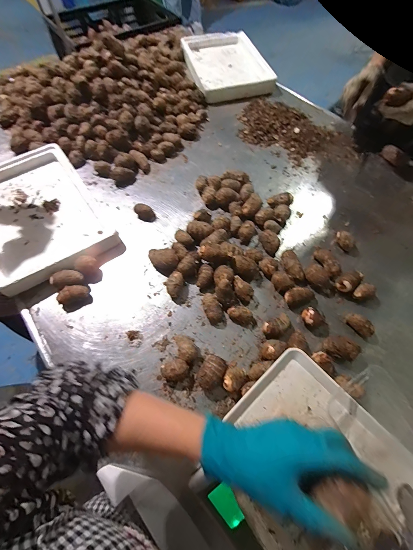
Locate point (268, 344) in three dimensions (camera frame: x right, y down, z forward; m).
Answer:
(0.130, 0.145, 0.537)

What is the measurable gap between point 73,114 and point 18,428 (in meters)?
0.93

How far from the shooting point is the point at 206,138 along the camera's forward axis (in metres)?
0.91

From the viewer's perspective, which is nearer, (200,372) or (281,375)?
(281,375)

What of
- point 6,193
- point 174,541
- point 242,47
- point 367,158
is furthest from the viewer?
point 242,47

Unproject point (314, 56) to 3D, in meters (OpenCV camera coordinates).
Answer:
(0.811, -1.650, 1.924)

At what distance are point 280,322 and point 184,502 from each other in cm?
37.3

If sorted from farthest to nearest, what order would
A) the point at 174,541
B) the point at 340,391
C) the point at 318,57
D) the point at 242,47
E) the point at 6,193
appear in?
the point at 318,57
the point at 242,47
the point at 6,193
the point at 174,541
the point at 340,391

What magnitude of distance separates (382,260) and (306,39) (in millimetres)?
2226

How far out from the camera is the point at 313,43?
6.375ft

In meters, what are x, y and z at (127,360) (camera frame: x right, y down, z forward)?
(-0.169, 0.184, 0.548)

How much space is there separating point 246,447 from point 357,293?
0.48 m

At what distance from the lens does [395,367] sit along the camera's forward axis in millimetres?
554

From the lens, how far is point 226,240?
661 millimetres

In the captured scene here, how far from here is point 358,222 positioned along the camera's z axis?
71.7 centimetres

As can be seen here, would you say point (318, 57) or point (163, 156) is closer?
point (163, 156)

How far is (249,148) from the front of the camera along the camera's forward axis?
869 millimetres

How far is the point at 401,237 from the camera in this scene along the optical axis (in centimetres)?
68.8

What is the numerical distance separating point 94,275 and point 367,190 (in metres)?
0.82

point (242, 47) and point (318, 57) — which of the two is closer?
point (242, 47)

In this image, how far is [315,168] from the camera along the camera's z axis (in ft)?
2.69

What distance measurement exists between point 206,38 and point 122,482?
1549mm

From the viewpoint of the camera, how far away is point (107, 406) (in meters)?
0.30
